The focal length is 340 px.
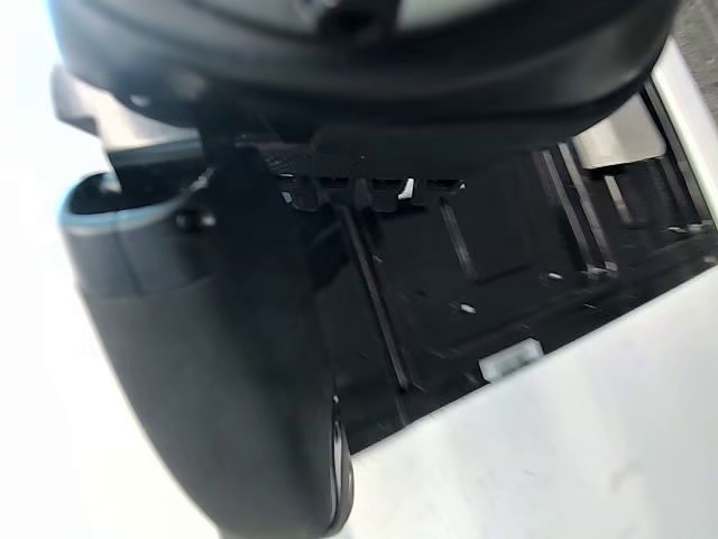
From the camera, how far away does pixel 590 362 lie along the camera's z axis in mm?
280

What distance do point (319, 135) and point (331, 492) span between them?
0.254 feet

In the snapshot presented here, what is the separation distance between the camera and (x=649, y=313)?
0.322m

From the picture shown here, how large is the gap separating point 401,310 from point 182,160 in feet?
0.631

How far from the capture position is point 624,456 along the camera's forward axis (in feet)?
0.884

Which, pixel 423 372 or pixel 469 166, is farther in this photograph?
pixel 423 372

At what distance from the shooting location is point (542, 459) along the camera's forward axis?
240 mm

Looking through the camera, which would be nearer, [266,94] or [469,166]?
[266,94]

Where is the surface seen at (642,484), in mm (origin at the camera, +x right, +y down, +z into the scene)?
(226, 169, 270)

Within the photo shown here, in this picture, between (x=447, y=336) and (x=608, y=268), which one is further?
(x=608, y=268)

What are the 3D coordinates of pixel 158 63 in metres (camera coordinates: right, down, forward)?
(-0.024, -0.025, 0.039)

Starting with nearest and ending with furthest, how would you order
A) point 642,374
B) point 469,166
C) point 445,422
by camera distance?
point 469,166 < point 445,422 < point 642,374

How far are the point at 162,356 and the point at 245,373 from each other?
0.040ft

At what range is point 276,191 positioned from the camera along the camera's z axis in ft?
0.199

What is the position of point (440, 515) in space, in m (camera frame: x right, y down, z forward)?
(0.045, 0.143, 0.202)

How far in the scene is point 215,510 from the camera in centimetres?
6.3

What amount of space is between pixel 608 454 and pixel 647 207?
25.7 centimetres

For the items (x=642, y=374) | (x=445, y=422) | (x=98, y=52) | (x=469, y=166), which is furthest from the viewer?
(x=642, y=374)

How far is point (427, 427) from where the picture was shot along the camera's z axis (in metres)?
0.215

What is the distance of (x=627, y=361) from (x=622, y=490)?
0.340 ft

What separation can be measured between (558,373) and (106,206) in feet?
0.986

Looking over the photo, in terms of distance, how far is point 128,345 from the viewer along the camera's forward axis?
0.043 meters

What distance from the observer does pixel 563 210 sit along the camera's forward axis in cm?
30.7
